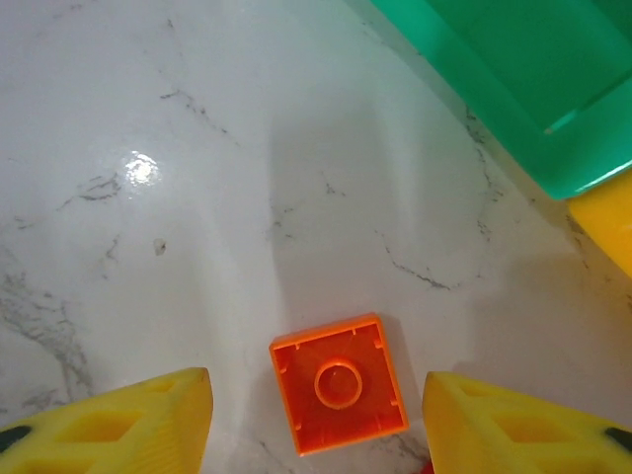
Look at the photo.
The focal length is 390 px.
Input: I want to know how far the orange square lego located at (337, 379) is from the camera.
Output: 10.9 cm
